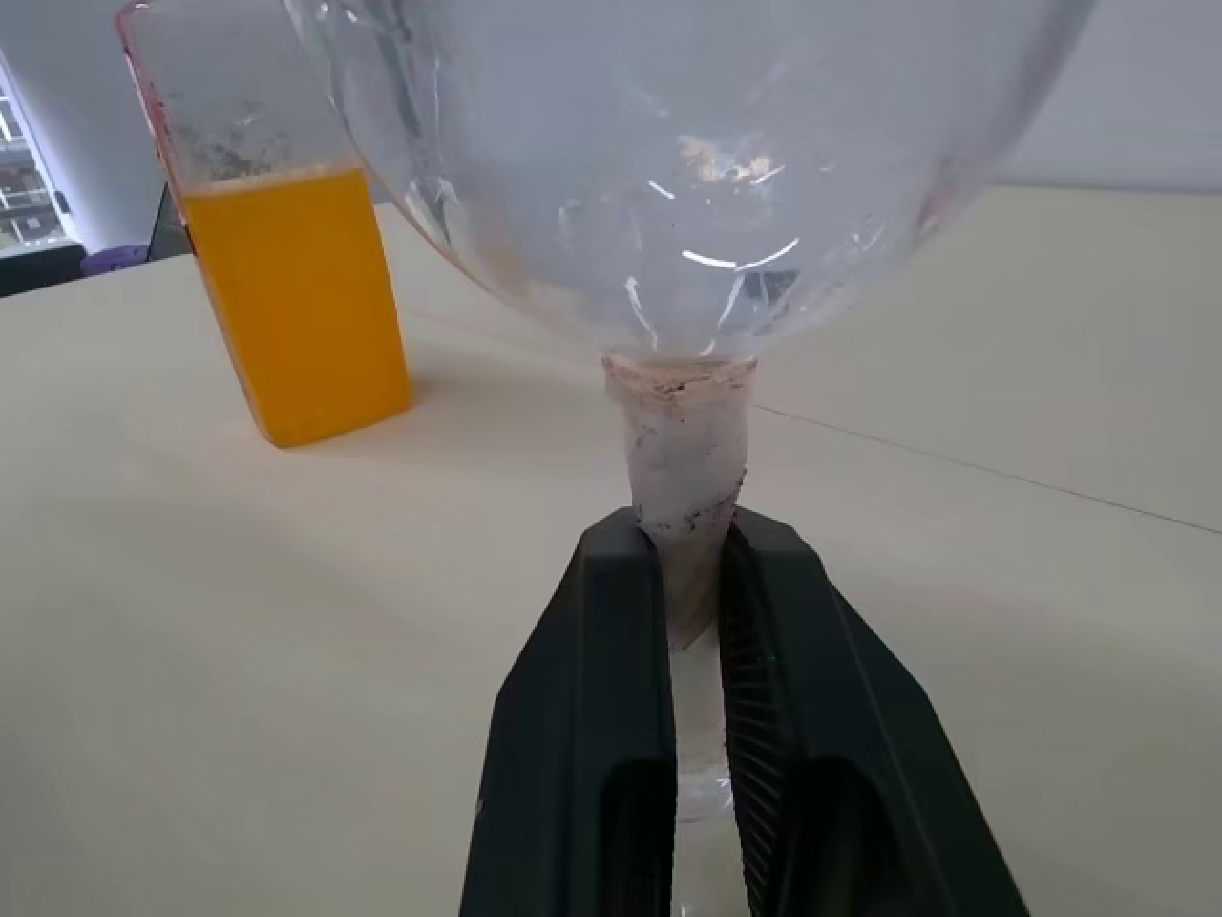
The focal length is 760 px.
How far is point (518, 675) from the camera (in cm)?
6.7
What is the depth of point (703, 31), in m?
0.059
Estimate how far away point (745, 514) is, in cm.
8.9
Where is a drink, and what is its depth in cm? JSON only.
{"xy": [329, 386], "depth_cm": 25.5}
